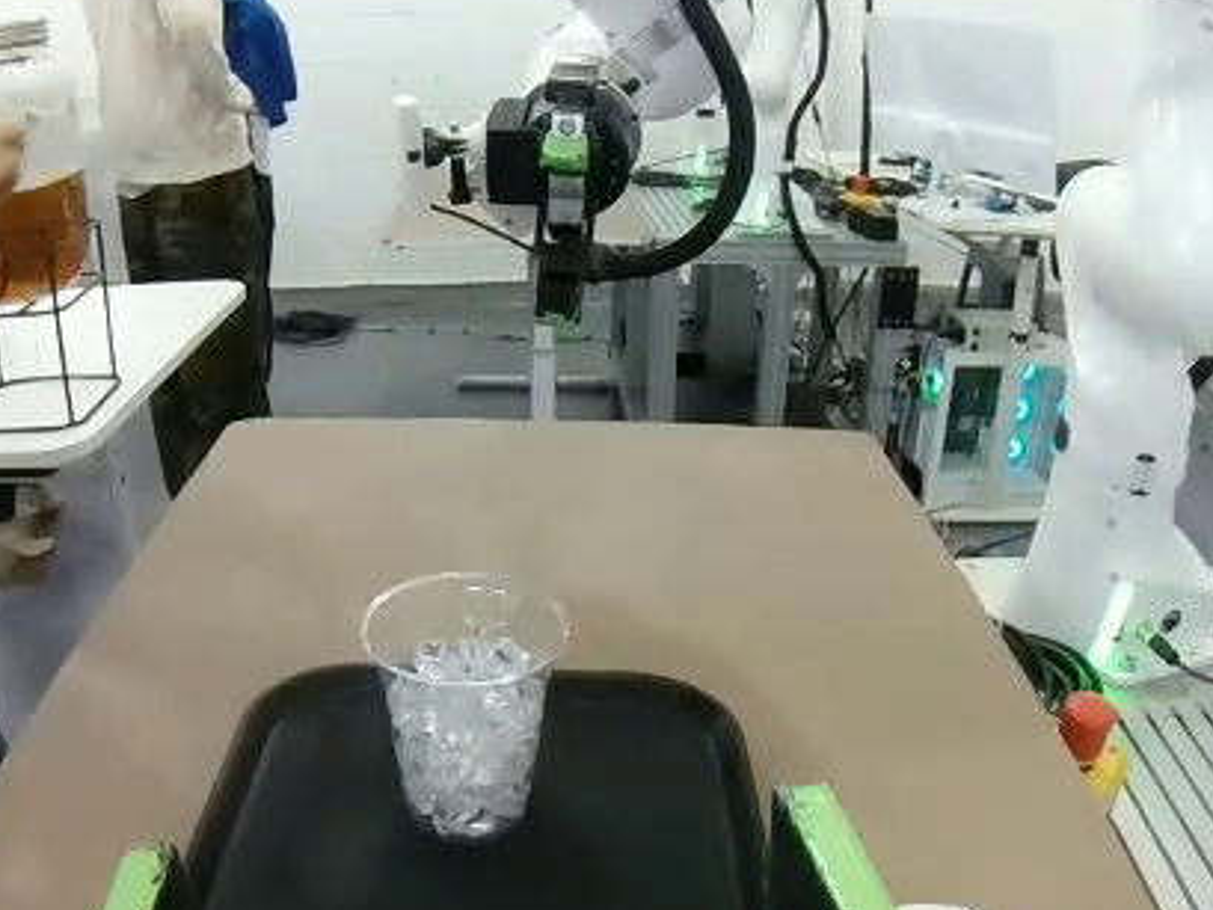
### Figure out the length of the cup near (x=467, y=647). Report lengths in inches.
I make the cup near (x=467, y=647) about 5 in.

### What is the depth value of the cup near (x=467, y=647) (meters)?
0.50 m, roughly.

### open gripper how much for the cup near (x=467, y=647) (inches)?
Approximately 3 in.

